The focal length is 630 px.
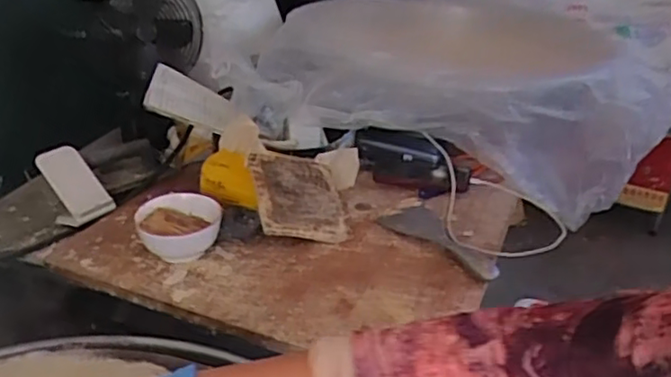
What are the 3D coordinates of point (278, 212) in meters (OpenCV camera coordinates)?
(-0.082, 0.035, 0.906)

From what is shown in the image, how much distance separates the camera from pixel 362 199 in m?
1.046

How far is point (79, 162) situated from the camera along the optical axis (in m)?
1.014

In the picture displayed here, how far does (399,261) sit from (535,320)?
52.1 cm

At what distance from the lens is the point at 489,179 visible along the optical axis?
1.083 meters

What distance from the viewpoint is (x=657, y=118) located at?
42.73 inches

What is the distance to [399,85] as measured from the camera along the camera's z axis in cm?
105.4

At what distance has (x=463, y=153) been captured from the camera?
1136 millimetres

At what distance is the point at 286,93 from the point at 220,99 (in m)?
0.185

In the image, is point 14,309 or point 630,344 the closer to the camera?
point 630,344

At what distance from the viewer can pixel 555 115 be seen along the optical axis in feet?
3.402

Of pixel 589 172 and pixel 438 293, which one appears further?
pixel 589 172

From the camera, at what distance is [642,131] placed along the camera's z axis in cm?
108.2

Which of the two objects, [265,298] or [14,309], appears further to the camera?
[14,309]

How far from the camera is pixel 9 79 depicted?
1122 millimetres

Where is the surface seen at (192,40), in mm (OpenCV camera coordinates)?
(-302, -312, 1331)

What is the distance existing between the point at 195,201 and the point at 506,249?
455 millimetres

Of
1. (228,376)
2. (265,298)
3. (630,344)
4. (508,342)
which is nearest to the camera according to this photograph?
(630,344)

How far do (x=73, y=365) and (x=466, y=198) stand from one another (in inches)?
24.71

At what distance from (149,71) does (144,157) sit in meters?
0.210

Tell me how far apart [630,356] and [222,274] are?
2.050ft

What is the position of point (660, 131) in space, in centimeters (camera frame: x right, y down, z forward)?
(54.3, -9.5, 110.2)

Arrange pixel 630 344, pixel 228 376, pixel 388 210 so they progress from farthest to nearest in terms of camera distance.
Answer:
pixel 388 210, pixel 228 376, pixel 630 344
